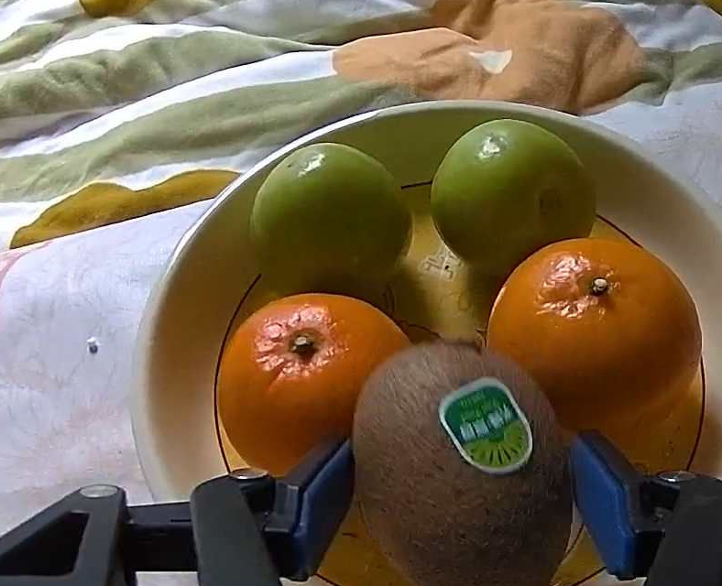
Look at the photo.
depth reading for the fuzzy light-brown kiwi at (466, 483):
5 inches
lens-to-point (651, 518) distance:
4 inches
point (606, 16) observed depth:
23 inches
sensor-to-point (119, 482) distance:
9 inches
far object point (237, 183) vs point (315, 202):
point (237, 183)
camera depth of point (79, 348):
10 inches
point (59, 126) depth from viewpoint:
26 inches
